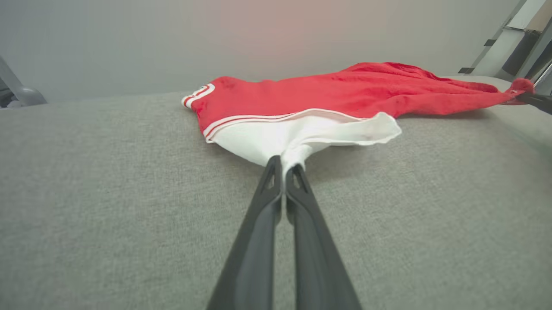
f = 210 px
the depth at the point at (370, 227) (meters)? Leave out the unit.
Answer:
0.150
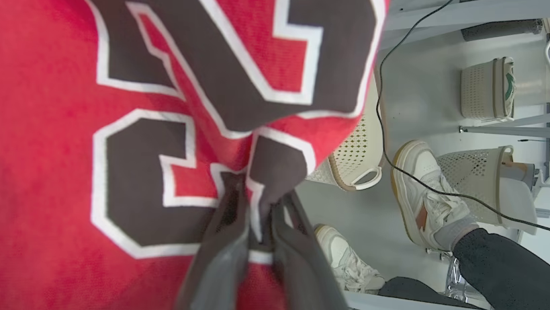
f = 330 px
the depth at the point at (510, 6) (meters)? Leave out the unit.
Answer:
0.587
